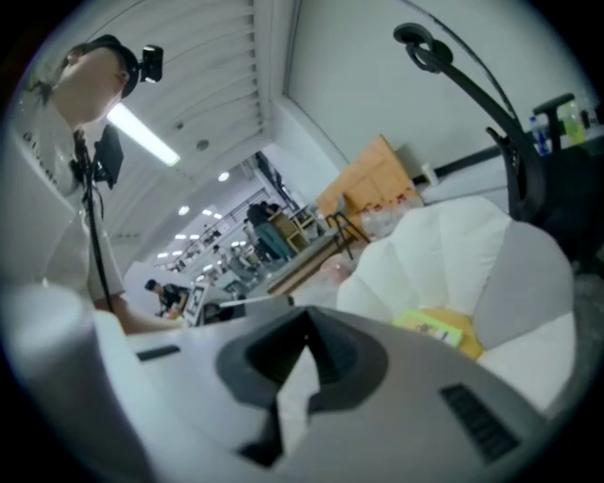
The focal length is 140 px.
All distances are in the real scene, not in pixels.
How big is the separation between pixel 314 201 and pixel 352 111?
6.140ft

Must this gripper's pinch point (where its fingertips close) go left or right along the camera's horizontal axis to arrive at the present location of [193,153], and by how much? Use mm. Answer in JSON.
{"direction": "left", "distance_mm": 1746}

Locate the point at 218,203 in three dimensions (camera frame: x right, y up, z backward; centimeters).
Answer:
(-387.2, 147.8, -576.0)

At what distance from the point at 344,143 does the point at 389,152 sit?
0.754 metres

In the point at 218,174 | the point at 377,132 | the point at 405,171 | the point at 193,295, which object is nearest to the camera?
the point at 193,295

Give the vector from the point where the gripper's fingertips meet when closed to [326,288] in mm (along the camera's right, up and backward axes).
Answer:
(243, -520, -1393)

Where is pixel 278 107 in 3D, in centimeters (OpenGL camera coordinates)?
(-36.8, 185.5, -161.2)

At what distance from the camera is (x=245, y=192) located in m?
6.107

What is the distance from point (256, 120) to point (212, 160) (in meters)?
1.089

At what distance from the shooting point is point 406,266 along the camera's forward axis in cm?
45.2

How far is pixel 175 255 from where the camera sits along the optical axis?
517.7cm

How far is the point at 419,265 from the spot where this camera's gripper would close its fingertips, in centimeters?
49.4

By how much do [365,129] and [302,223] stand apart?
2080 mm

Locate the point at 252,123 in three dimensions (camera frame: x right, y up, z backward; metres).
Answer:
(-0.928, 2.015, -2.060)

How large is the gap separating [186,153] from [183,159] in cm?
13.1

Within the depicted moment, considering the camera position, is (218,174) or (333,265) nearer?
(333,265)

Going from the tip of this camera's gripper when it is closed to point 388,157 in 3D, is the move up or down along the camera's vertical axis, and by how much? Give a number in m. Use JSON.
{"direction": "up", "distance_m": 0.670}

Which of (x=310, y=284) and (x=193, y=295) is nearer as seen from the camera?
(x=193, y=295)

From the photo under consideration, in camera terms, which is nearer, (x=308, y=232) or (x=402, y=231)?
(x=402, y=231)

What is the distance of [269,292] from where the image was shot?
90.07 inches

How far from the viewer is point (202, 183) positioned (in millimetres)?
2258

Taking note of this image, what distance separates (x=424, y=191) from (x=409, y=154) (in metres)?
0.344

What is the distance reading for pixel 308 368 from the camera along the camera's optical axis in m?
0.697

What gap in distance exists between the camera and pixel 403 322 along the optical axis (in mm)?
419

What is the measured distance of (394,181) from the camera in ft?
3.385

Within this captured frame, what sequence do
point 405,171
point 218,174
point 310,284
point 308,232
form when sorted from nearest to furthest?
point 405,171, point 310,284, point 218,174, point 308,232

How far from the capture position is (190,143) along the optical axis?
1.529 meters
